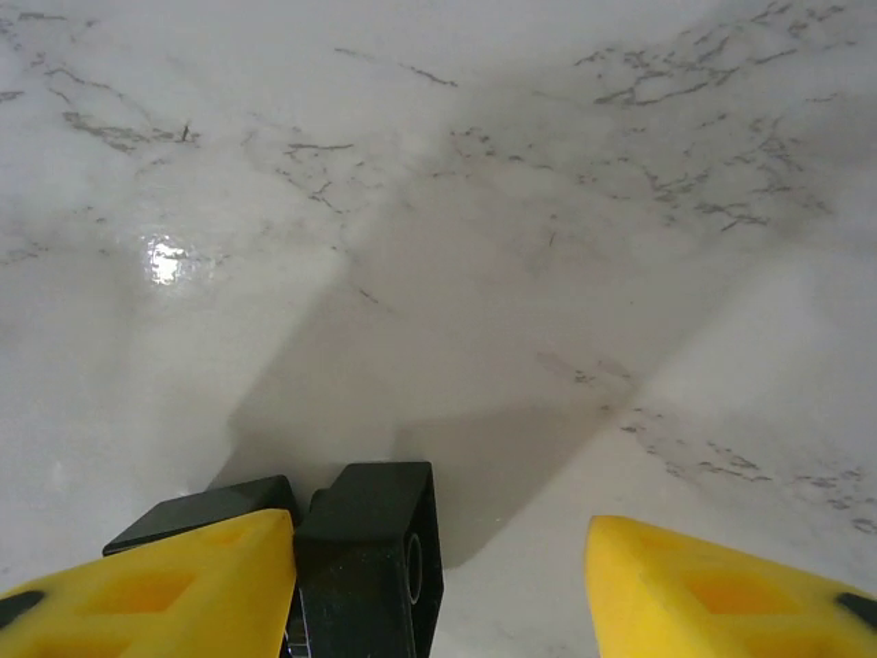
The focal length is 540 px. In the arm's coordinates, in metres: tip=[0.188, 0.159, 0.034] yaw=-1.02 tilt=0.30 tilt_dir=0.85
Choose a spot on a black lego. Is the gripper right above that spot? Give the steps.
Black lego: at (369, 547)
Where the gripper would land: (451, 490)
Error right in the picture ~ -0.011 m
Error up in the picture ~ 0.002 m
Picture right, in the arm's axes = (cos(yaw), sin(yaw)) = (cos(-1.02), sin(-1.02)) = (0.523, -0.852)
Picture up, in the arm's axes = (-sin(yaw), cos(yaw)) = (0.852, 0.523)
Move = error right * picture right + error up * picture up = -0.011 * (0.523, -0.852) + 0.002 * (0.852, 0.523) = (-0.004, 0.010) m
Target = tip + move = (0.188, 0.159) + (-0.004, 0.010) = (0.184, 0.169) m
Length of the move = sqrt((-0.004)**2 + 0.010**2) = 0.011 m
Lined up (within 0.02 m)? 0.011 < 0.02, so yes
